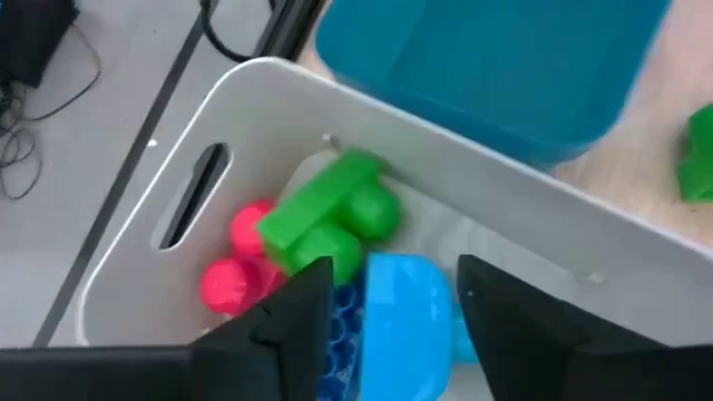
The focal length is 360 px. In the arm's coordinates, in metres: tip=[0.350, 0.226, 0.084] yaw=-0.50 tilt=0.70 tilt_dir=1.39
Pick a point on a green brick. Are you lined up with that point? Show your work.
Green brick: at (330, 212)
Spot straight below the gripper: (408, 279)
Error right in the image: about -0.034 m
Error up in the image: about 0.031 m
Image right, in the arm's axes = (cos(yaw), sin(yaw)) = (cos(-0.50), sin(-0.50)) = (0.878, -0.479)
Image up, in the arm's axes = (-sin(yaw), cos(yaw)) = (0.479, 0.878)
Move = error right * image right + error up * image up = -0.034 * (0.878, -0.479) + 0.031 * (0.479, 0.878) = (-0.015, 0.044) m
New position = tip + move = (0.350, 0.226) + (-0.015, 0.044) = (0.335, 0.270) m
Length of the move = sqrt((-0.015)^2 + 0.044^2) = 0.046 m
Lined up (within 0.02 m)? 0.046 >= 0.02, so no
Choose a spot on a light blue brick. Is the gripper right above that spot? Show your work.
Light blue brick: at (403, 306)
Spot straight below the gripper: (408, 279)
Error right in the image: about -0.002 m
Error up in the image: about -0.010 m
Image right, in the arm's axes = (cos(yaw), sin(yaw)) = (cos(-0.50), sin(-0.50)) = (0.878, -0.479)
Image up, in the arm's axes = (-sin(yaw), cos(yaw)) = (0.479, 0.878)
Move = error right * image right + error up * image up = -0.002 * (0.878, -0.479) + (-0.010) * (0.479, 0.878) = (-0.007, -0.008) m
New position = tip + move = (0.350, 0.226) + (-0.007, -0.008) = (0.343, 0.218) m
Length of the move = sqrt((-0.007)^2 + (-0.008)^2) = 0.011 m
Lined up (within 0.02 m)? 0.011 < 0.02, so yes
